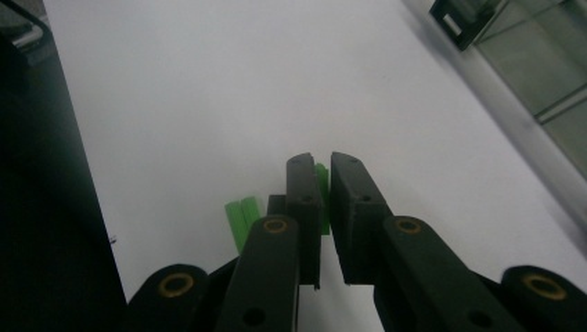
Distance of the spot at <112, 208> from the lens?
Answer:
143 millimeters
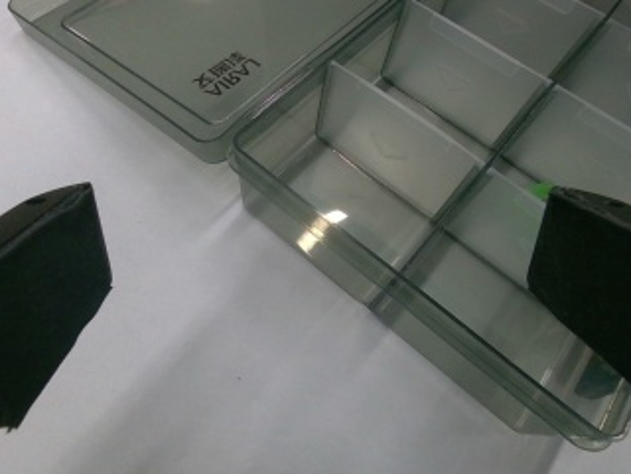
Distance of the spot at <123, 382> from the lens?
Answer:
136 millimeters
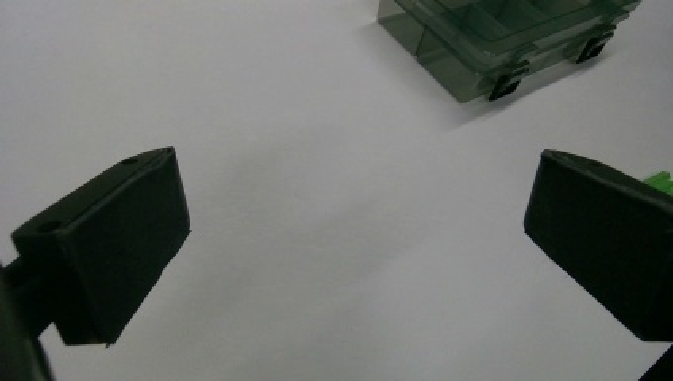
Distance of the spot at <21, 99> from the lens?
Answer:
236 millimeters
